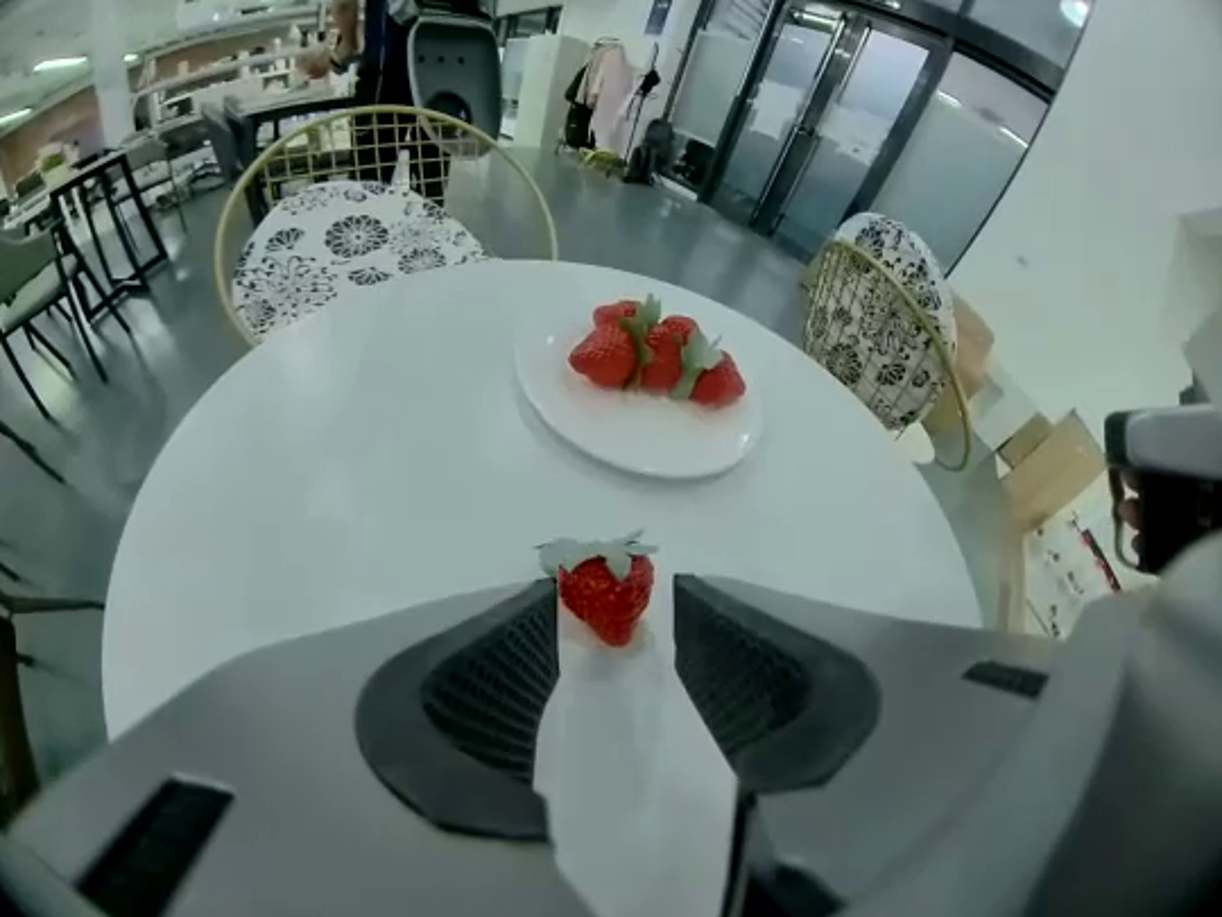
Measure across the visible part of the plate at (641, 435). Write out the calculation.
Real span ≈ 14.0 cm
Edges: (517, 354), (752, 444)
Apparent span = sqrt((752 - 517)^2 + (444 - 354)^2) = 252 px
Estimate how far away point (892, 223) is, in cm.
40.8
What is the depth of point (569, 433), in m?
0.16
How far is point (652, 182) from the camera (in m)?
3.67
